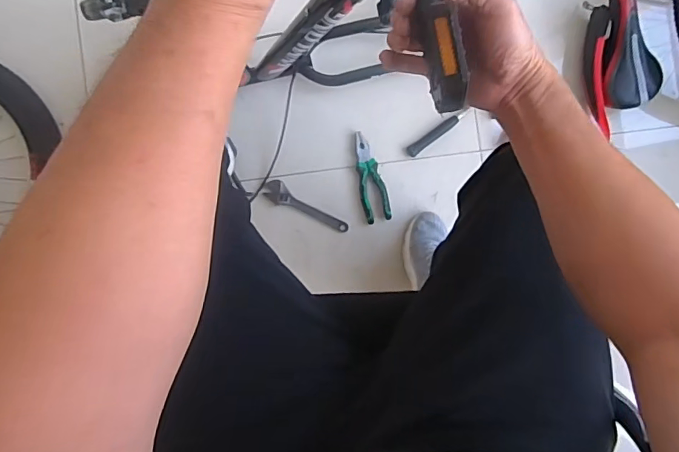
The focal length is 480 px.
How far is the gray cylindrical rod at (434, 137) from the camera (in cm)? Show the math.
Edge pixels: (406, 156), (460, 114)
Actual size parallel to the image plane ≈ 14.8 cm
Size in pixels = √((460 − 406)² + (156 − 114)²) = 68 px
Depth = focal length × actual size / size in pixels = 480 × 14.8 / 68 = 104.5 cm
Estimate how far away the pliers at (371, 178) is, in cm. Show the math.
Edge pixels: (355, 133), (374, 221)
Actual size parallel to the image plane ≈ 19.2 cm
Size in pixels = √((374 − 355)² + (221 − 133)²) = 90 px
Depth = focal length × actual size / size in pixels = 480 × 19.2 / 90 = 102.4 cm
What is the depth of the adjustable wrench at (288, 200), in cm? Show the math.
Edge pixels: (266, 183), (343, 232)
Actual size parallel to the image plane ≈ 19.3 cm
Size in pixels = √((343 − 266)² + (232 − 183)²) = 91 px
Depth = focal length × actual size / size in pixels = 480 × 19.3 / 91 = 101.8 cm
